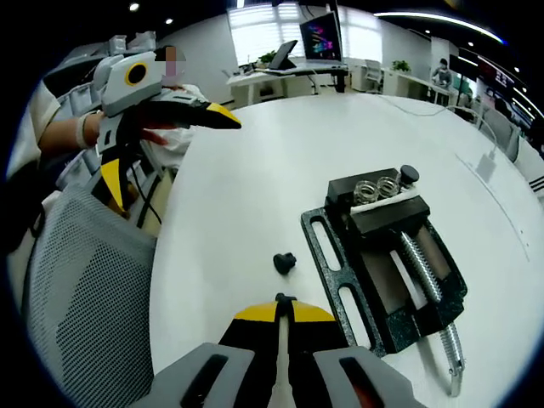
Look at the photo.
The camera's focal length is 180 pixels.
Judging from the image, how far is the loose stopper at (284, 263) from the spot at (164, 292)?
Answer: About 131 mm apart.
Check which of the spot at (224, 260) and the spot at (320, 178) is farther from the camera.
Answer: the spot at (320, 178)
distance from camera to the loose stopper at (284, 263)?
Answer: It's about 142 mm away.
